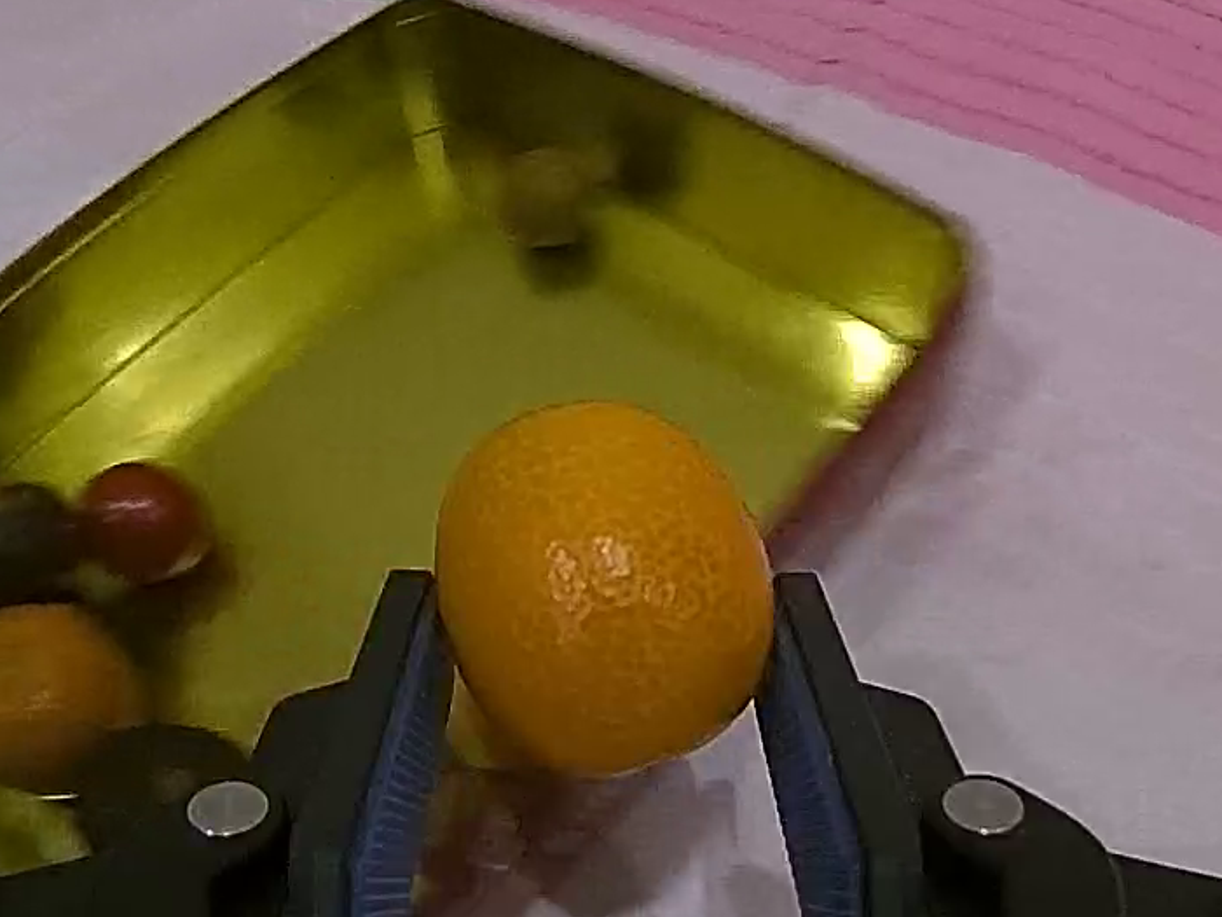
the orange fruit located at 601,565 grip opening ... 0.033 metres
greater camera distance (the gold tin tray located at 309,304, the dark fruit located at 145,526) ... The gold tin tray
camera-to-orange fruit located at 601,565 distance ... 0.101 metres
